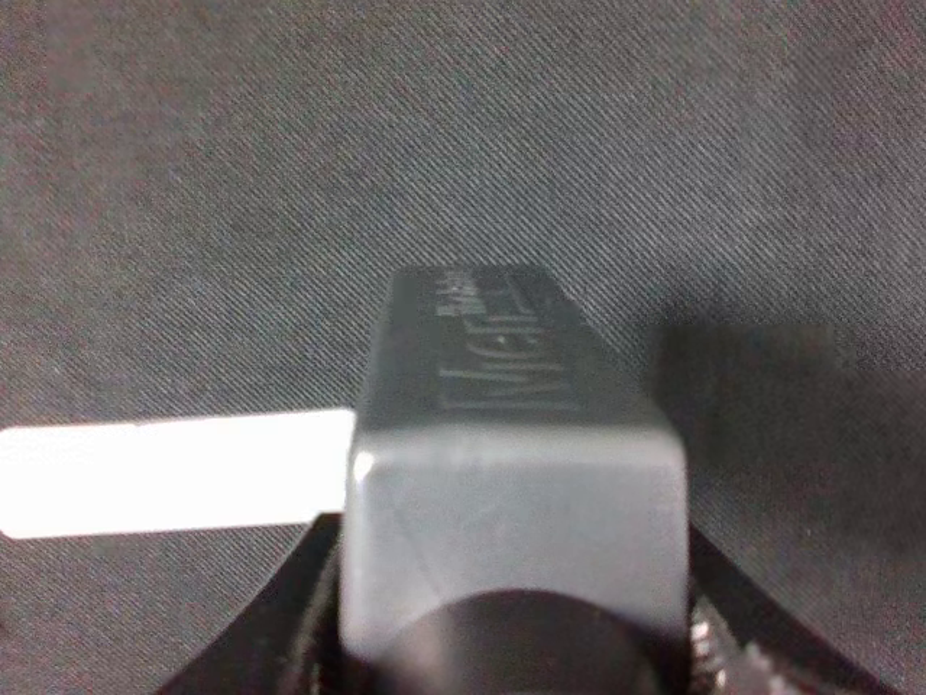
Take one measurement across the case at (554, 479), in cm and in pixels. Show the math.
Actual size ~ 3.6 cm
Edges: (347, 479), (685, 479)
Size in pixels = 685 - 347 = 338 px
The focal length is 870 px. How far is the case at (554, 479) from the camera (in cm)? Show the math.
Distance from the camera = focal length * actual size / size in pixels = 870 * 3.6 / 338 = 9.3 cm
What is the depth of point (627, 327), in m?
0.283
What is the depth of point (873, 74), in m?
0.262
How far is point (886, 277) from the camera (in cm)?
27.3
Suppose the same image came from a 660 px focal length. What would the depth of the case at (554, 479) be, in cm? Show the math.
Distance from the camera = focal length * actual size / size in pixels = 660 * 3.6 / 338 = 7.0 cm
